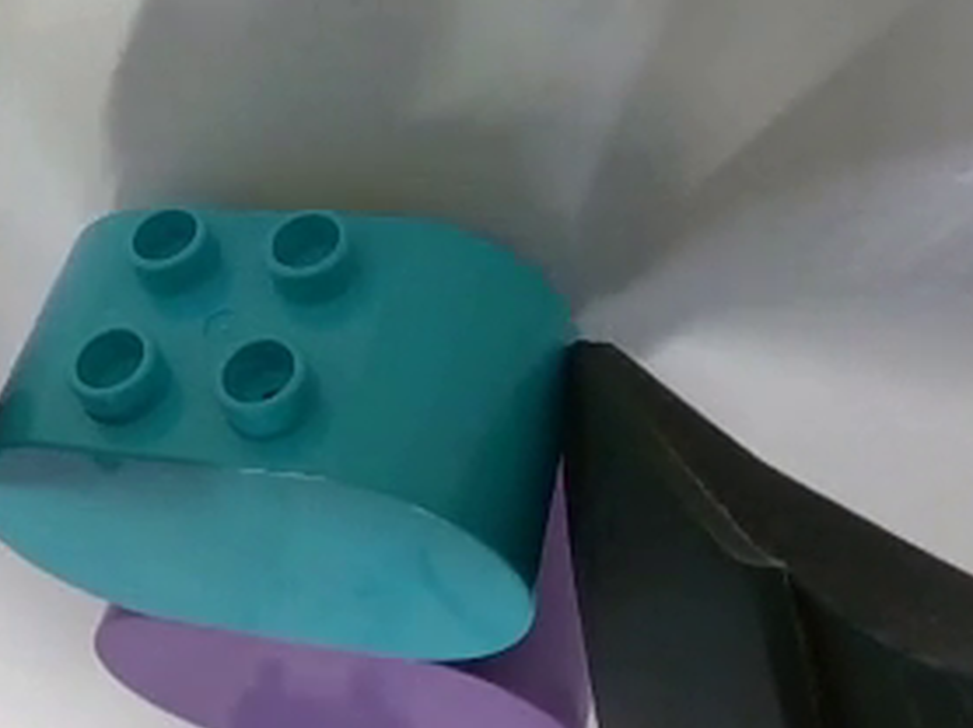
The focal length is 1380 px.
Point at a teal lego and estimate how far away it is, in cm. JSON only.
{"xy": [271, 421], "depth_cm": 12.7}
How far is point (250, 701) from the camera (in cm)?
17.6
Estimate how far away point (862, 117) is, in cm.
12.9
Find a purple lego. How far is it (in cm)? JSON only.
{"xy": [495, 719], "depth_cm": 15.9}
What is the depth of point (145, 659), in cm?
17.4
